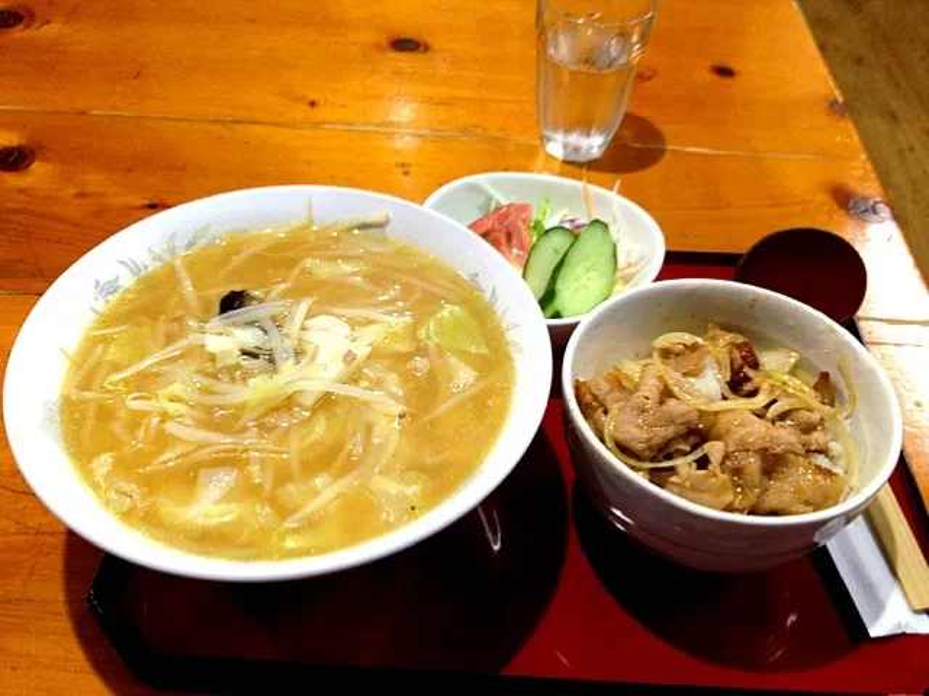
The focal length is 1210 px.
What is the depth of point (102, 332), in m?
0.449
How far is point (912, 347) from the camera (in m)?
0.532
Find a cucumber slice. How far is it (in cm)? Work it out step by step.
Position in the image: (585, 271)
Endpoints: (568, 315), (604, 222)
Apparent size = sqrt((604 - 568)**2 + (315 - 222)**2) = 100 px
Real size ~ 4.5 cm
Distance = focal length * real size / apparent size = 1210 * 4.5 / 100 = 54.5 cm
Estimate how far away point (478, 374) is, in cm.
44.3
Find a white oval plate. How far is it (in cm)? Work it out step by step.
Position in the image: (563, 197)
Endpoints: (447, 183), (662, 255)
Apparent size = sqrt((662 - 447)**2 + (255 - 183)**2) = 227 px
Real size ~ 10.9 cm
Distance = focal length * real size / apparent size = 1210 * 10.9 / 227 = 58.1 cm
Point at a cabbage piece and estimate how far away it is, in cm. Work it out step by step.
Position in the image: (455, 331)
Endpoints: (426, 322), (485, 341)
Apparent size = sqrt((485 - 426)**2 + (341 - 322)**2) = 62 px
Real size ~ 2.4 cm
Distance = focal length * real size / apparent size = 1210 * 2.4 / 62 = 46.8 cm
